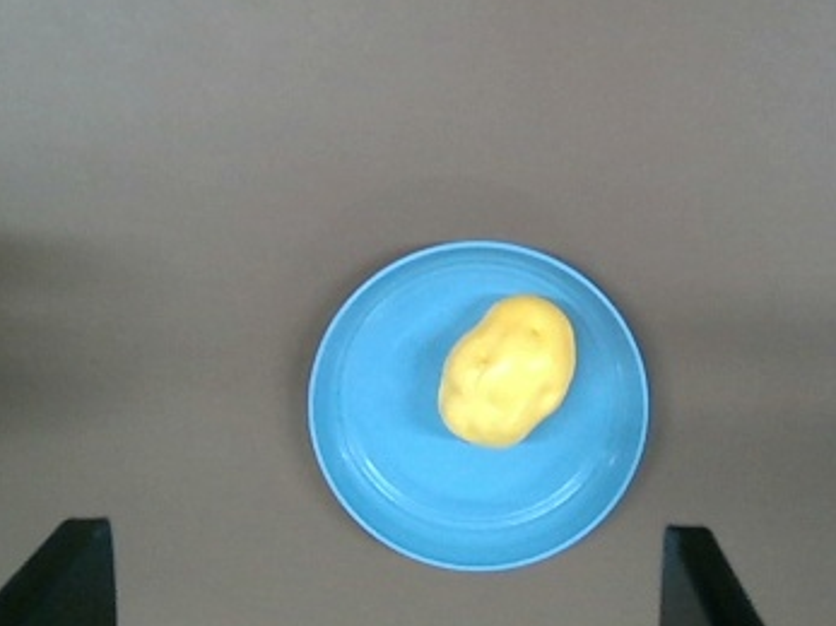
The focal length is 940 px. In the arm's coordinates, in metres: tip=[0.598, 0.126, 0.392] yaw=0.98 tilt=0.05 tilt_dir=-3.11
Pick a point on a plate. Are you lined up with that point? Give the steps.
Plate: at (456, 504)
Spot straight below the gripper: (451, 255)
Error right in the picture ≈ 0.001 m
Error up in the picture ≈ -0.154 m
Picture right, in the arm's axes = (cos(yaw), sin(yaw)) = (cos(0.98), sin(0.98)) = (0.557, 0.830)
Picture up, in the arm's axes = (-sin(yaw), cos(yaw)) = (-0.830, 0.557)
Move = error right × picture right + error up × picture up = 0.001 × (0.557, 0.830) + (-0.154) × (-0.830, 0.557) = (0.128, -0.085) m
Target = tip + move = (0.598, 0.126) + (0.128, -0.085) = (0.726, 0.041) m
Length of the move = √(0.128² + (-0.085)²) = 0.154 m
Lined up (within 0.02 m)? 0.154 ≥ 0.02, so no
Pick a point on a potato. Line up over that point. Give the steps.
Potato: at (509, 369)
Spot straight below the gripper: (451, 255)
Error right in the picture ≈ 0.032 m
Error up in the picture ≈ -0.059 m
Picture right, in the arm's axes = (cos(yaw), sin(yaw)) = (cos(0.98), sin(0.98)) = (0.557, 0.830)
Picture up, in the arm's axes = (-sin(yaw), cos(yaw)) = (-0.830, 0.557)
Move = error right × picture right + error up × picture up = 0.032 × (0.557, 0.830) + (-0.059) × (-0.830, 0.557) = (0.067, -0.006) m
Target = tip + move = (0.598, 0.126) + (0.067, -0.006) = (0.665, 0.120) m
Length of the move = √(0.067² + (-0.006)²) = 0.067 m
Already lined up (within 0.02 m)? 0.067 ≥ 0.02, so no
